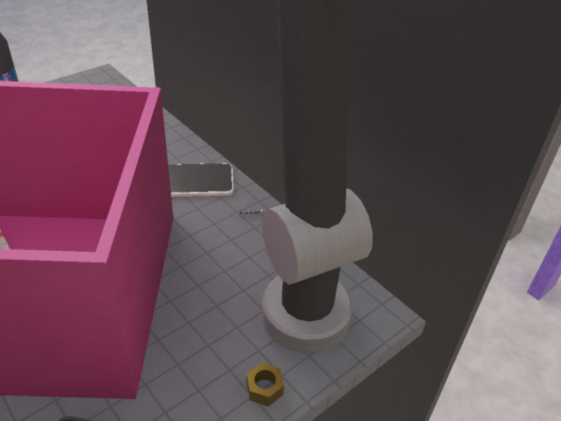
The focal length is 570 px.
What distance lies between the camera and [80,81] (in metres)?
1.15

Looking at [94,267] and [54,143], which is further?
[54,143]

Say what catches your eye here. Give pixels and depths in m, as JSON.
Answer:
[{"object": "nut", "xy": [265, 374], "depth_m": 0.651}]

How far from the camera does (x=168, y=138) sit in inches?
39.87

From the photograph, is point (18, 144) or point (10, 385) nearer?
point (10, 385)

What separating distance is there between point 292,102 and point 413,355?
0.60 metres

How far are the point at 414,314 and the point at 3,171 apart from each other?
589mm

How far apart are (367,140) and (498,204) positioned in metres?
0.22

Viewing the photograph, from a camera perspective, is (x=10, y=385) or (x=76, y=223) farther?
(x=76, y=223)

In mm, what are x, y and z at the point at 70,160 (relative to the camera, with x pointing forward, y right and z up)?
(770, -285, 68)

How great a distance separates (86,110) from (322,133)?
34.4 cm

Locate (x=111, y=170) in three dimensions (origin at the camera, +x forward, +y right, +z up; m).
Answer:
(0.782, -0.232, 0.055)

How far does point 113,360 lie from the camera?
0.58 meters

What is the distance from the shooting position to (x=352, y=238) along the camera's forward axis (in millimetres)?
601

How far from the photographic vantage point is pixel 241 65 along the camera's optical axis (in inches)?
40.27

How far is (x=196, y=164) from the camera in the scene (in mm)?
945

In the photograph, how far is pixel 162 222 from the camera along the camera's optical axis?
0.76 metres

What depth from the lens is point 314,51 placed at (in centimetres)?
49.3
